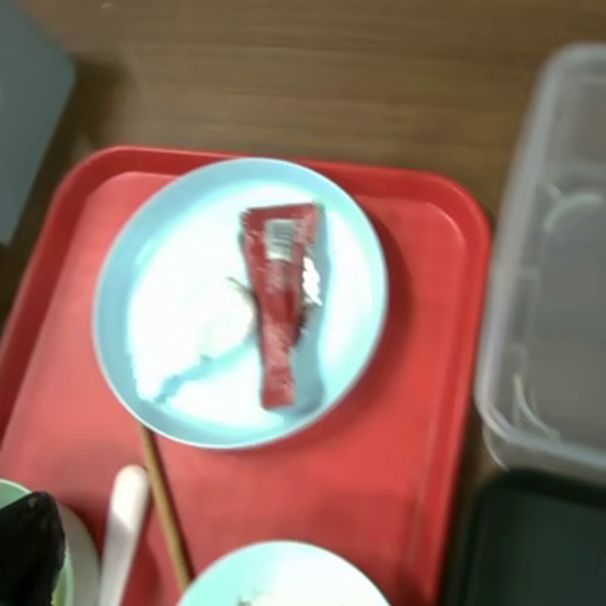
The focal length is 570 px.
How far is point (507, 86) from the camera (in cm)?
37.7
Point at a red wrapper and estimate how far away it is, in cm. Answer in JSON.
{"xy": [279, 226], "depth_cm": 36.2}
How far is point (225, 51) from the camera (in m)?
0.431
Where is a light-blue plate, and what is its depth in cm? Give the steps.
Pixel: (174, 254)
Edges: (95, 303), (386, 303)
Apparent size = 386 - 95 = 291 px
Actual size ≈ 18.6 cm
Distance from the camera = focal length · actual size / apparent size = 570 · 18.6 / 291 = 36.4 cm
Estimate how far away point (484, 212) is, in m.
0.339
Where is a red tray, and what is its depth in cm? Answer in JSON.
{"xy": [342, 489], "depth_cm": 32.1}
